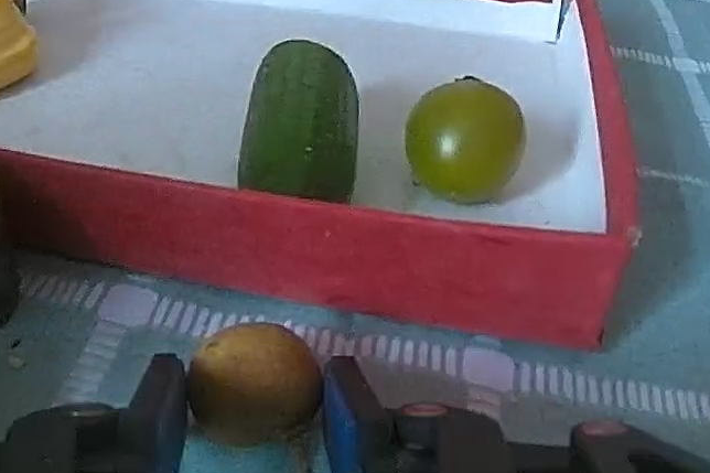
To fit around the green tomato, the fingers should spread 0.03 m.
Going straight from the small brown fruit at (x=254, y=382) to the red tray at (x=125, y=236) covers 0.07 m.
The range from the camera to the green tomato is 0.22 m.
